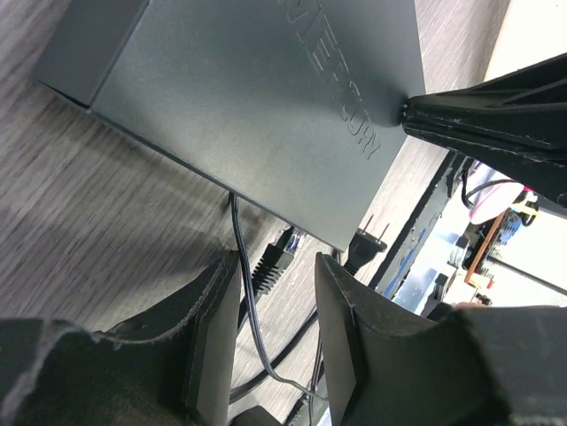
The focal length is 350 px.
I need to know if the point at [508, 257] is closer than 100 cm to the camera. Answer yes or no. No.
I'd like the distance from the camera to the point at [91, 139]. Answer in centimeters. 8.7 cm.
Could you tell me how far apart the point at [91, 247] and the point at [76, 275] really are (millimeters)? 9 mm.
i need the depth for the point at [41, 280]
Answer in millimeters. 92 mm.
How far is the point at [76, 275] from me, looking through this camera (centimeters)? 9.9 cm.
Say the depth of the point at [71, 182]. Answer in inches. 3.4 in.
